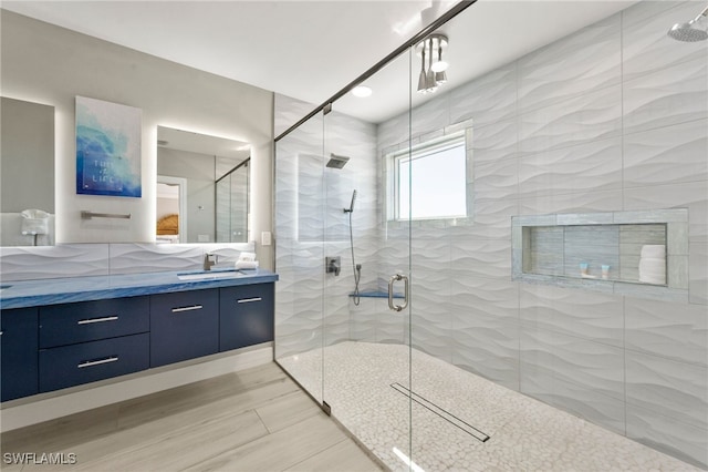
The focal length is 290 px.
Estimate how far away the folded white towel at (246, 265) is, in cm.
248.2
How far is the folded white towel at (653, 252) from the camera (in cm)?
162.7
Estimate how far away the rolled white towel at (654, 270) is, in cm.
163.2
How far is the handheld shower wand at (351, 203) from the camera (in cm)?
218.0
